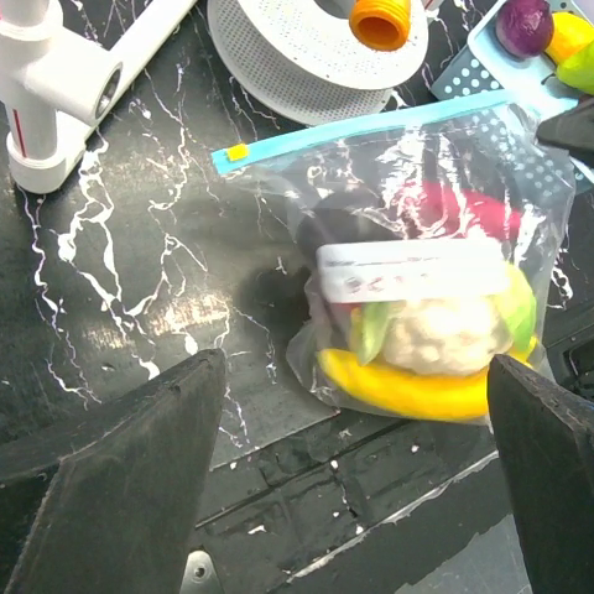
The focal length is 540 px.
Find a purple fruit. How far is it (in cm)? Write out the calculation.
Position in the image: (526, 43)
Edge pixels: (495, 29), (553, 29)
Span in pixels = 553 − 495 = 58 px
True span ≈ 7.0 cm
Distance = focal length × true span / span in pixels = 540 × 7.0 / 58 = 65.2 cm
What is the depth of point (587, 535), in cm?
8.7
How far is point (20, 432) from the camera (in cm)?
33.6
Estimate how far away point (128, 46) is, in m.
0.411
